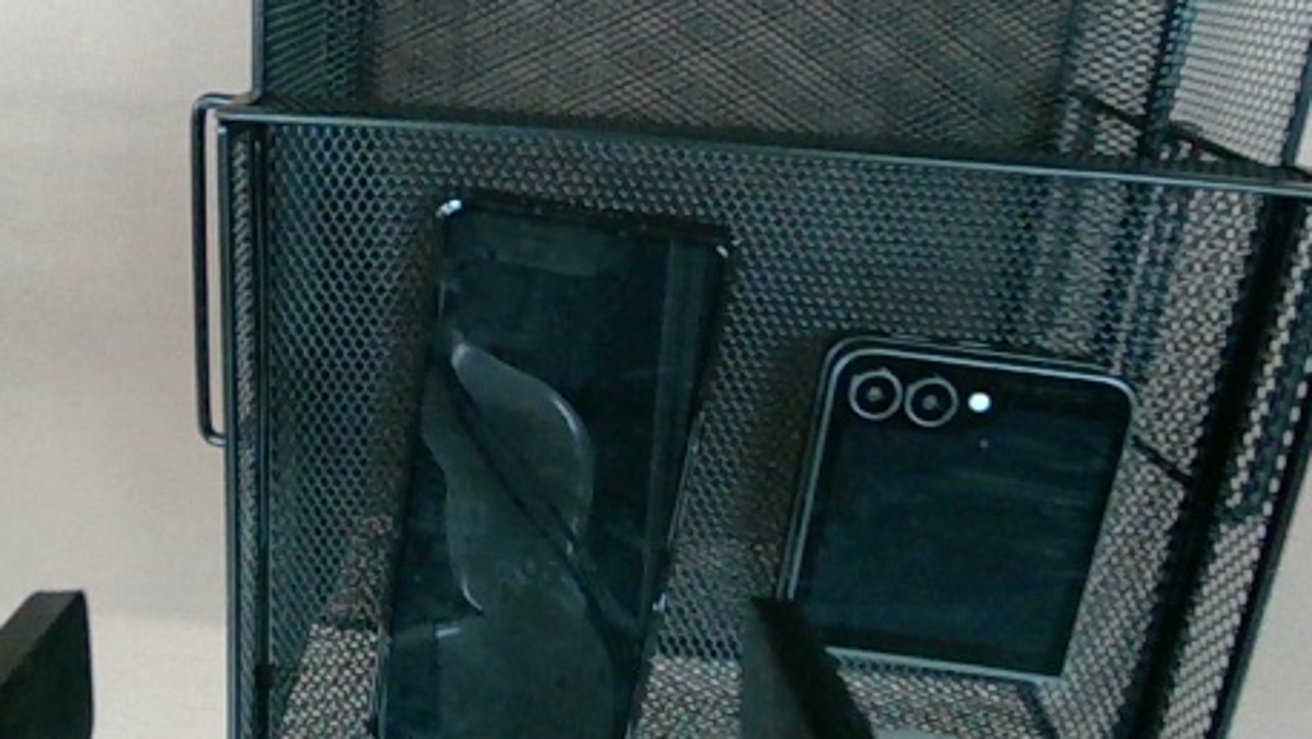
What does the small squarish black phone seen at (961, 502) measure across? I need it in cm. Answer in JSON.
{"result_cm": 7.1}
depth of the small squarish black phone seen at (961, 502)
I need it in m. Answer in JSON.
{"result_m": 0.262}
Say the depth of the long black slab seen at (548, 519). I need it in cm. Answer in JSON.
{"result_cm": 27.8}
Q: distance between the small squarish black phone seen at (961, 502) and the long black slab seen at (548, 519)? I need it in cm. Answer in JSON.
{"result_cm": 9.9}
